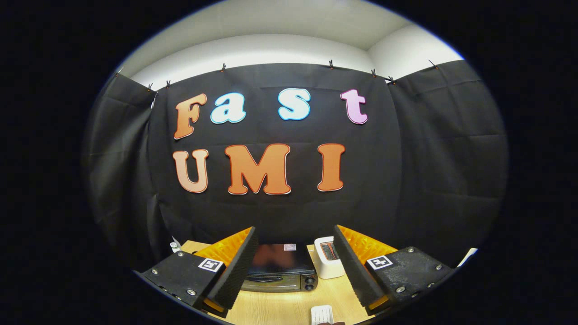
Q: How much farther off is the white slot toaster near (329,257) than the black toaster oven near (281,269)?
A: 3.8 inches
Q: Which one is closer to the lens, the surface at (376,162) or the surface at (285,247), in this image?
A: the surface at (285,247)
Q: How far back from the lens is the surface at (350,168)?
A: 31.1 inches
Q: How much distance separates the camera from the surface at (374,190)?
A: 31.6 inches
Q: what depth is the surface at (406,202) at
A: 29.8 inches
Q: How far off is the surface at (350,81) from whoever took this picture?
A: 30.6 inches
